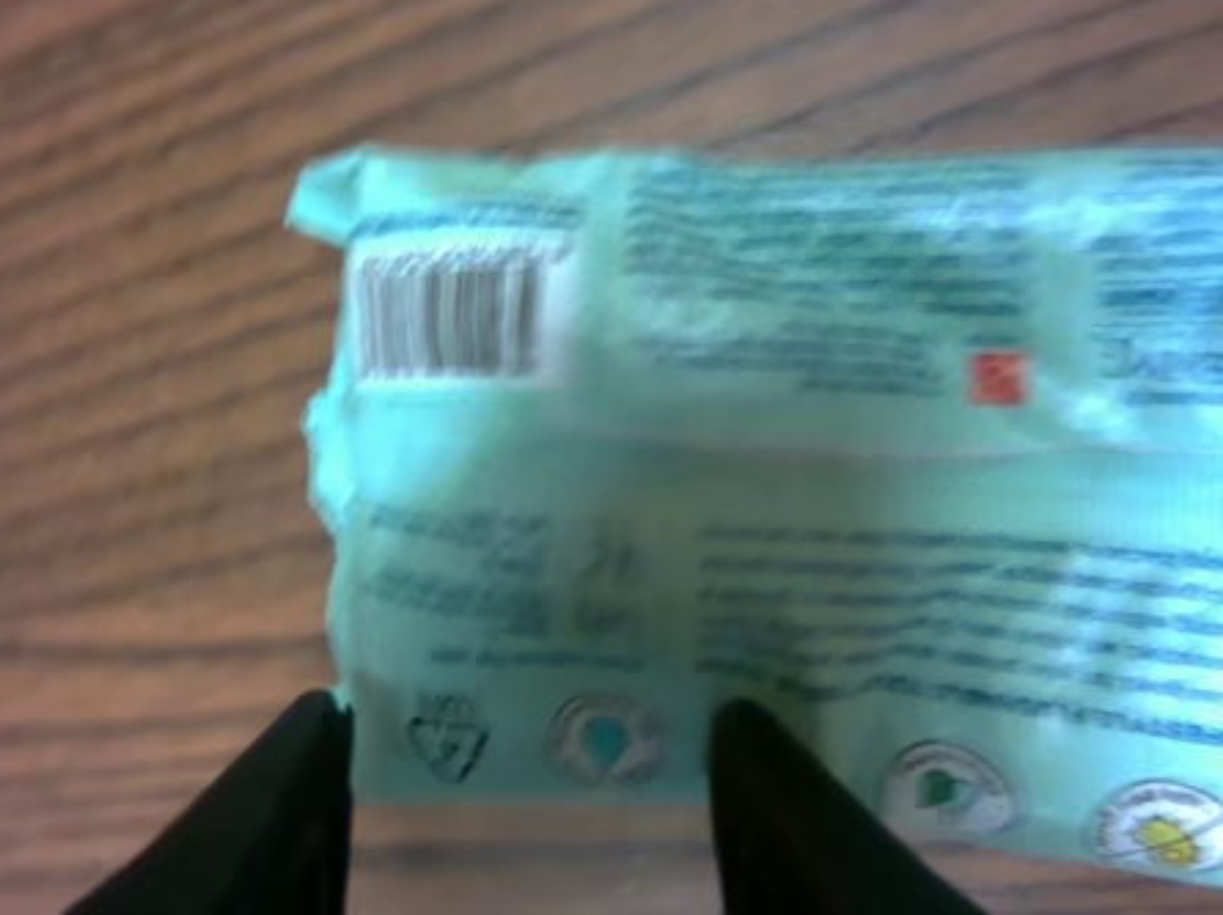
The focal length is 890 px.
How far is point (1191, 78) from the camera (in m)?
0.108
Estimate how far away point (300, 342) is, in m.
0.128
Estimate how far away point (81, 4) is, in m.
0.135
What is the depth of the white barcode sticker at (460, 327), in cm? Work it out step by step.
True span ≈ 1.5 cm
Edges: (460, 245), (460, 377)
Apparent span = 377 - 245 = 132 px
Distance = focal length · true span / apparent span = 890 · 1.5 / 132 = 10.1 cm
